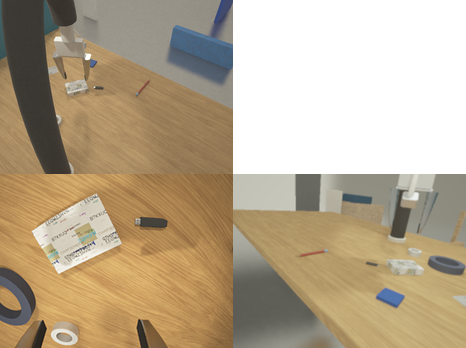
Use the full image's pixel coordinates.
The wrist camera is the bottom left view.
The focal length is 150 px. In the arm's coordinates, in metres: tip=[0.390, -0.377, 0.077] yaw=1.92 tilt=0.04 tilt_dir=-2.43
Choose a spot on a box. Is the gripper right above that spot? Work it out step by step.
Box: pixel (77, 234)
Going straight down, the gripper lands at: (95, 266)
Offset right in the image: about -0.017 m
Offset up in the image: about 0.053 m
Image right, in the arm's axes = (cos(yaw), sin(yaw)) = (cos(1.92), sin(1.92)) = (-0.342, 0.940)
Image up, in the arm's axes = (-sin(yaw), cos(yaw)) = (-0.940, -0.342)
Move = offset right * image right + offset up * image up = -0.017 * (-0.342, 0.940) + 0.053 * (-0.940, -0.342) = (-0.044, -0.034) m
New position = tip + move = (0.390, -0.377) + (-0.044, -0.034) = (0.346, -0.411) m
Length of the move = sqrt((-0.044)^2 + (-0.034)^2) = 0.056 m
Lined up (within 0.02 m)? 0.056 >= 0.02, so no
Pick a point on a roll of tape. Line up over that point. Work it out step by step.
Roll of tape: pixel (16, 288)
Going straight down, the gripper lands at: (95, 266)
Offset right in the image: about -0.121 m
Offset up in the image: about -0.021 m
Image right, in the arm's axes = (cos(yaw), sin(yaw)) = (cos(1.92), sin(1.92)) = (-0.342, 0.940)
Image up, in the arm's axes = (-sin(yaw), cos(yaw)) = (-0.940, -0.342)
Move = offset right * image right + offset up * image up = -0.121 * (-0.342, 0.940) + (-0.021) * (-0.940, -0.342) = (0.061, -0.107) m
New position = tip + move = (0.390, -0.377) + (0.061, -0.107) = (0.451, -0.484) m
Length of the move = sqrt(0.061^2 + (-0.107)^2) = 0.123 m
Lined up to begin with (within 0.02 m)? 0.123 >= 0.02, so no
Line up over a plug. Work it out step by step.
Plug: pixel (151, 222)
Going straight down, the gripper lands at: (95, 266)
Offset right in the image: about 0.075 m
Offset up in the image: about 0.064 m
Image right, in the arm's axes = (cos(yaw), sin(yaw)) = (cos(1.92), sin(1.92)) = (-0.342, 0.940)
Image up, in the arm's axes = (-sin(yaw), cos(yaw)) = (-0.940, -0.342)
Move = offset right * image right + offset up * image up = 0.075 * (-0.342, 0.940) + 0.064 * (-0.940, -0.342) = (-0.086, 0.049) m
New position = tip + move = (0.390, -0.377) + (-0.086, 0.049) = (0.304, -0.328) m
Length of the move = sqrt((-0.086)^2 + 0.049^2) = 0.099 m
Lined up to begin with (within 0.02 m)? 0.099 >= 0.02, so no
